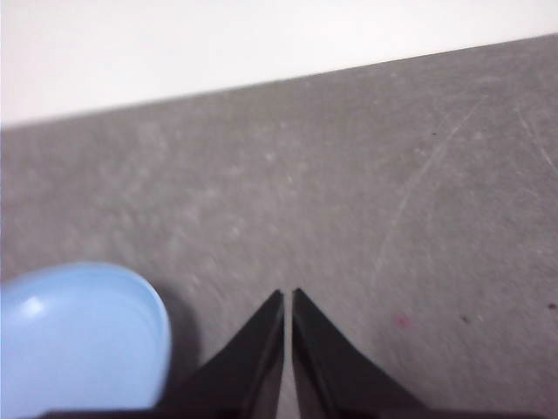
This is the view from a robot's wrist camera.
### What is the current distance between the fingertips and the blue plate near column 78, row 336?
0.224 meters

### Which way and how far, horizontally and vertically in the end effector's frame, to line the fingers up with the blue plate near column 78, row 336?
0.147 meters left / 0.114 meters down

